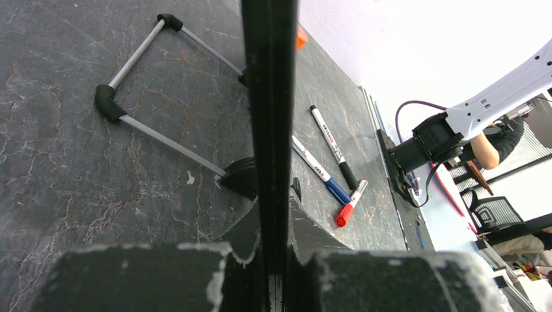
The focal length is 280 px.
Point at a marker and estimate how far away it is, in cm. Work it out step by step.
Position in the image: (330, 140)
Endpoints: (312, 105), (355, 189)
Apparent span = sqrt((355 - 312)^2 + (189 - 105)^2) = 94 px
Physical span ≈ 14.0 cm
Distance from the camera = focal length * physical span / apparent span = 280 * 14.0 / 94 = 41.7 cm
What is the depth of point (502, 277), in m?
0.73
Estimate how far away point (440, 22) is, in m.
0.70
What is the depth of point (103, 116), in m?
0.18
